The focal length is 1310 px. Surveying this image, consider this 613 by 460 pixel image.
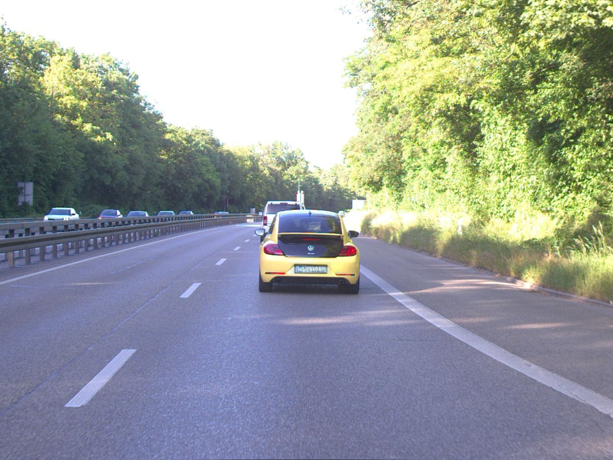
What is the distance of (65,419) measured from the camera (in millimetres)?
9360

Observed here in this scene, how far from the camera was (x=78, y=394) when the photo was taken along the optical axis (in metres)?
10.4

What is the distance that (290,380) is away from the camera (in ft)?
37.9

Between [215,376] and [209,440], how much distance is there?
3099mm

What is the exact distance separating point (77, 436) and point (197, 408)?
1343 mm

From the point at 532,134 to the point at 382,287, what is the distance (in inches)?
876

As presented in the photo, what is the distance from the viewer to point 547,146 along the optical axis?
4044 centimetres

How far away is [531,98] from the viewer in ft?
123

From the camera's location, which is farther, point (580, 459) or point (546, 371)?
point (546, 371)

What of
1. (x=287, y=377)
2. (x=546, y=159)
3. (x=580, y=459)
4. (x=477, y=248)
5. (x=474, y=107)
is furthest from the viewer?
(x=474, y=107)

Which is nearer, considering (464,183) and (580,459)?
(580,459)

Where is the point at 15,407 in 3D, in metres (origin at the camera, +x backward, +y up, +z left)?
(-9.81, -1.32, 2.17)

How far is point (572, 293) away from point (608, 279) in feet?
5.62

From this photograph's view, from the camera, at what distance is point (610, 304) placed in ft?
69.9

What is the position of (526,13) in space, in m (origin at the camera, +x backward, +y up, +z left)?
(-21.24, 3.48, -3.56)

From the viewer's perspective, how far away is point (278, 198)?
5128 centimetres

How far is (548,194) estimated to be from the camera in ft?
138

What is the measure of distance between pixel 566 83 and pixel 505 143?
1402cm

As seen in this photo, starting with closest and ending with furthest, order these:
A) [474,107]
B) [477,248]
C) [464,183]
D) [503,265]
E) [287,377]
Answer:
1. [287,377]
2. [503,265]
3. [477,248]
4. [474,107]
5. [464,183]

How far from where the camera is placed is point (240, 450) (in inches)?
322

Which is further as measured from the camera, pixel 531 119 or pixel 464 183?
pixel 464 183

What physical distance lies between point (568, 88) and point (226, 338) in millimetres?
21243

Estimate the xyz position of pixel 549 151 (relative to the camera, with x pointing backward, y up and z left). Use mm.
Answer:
(-41745, 2485, -7707)
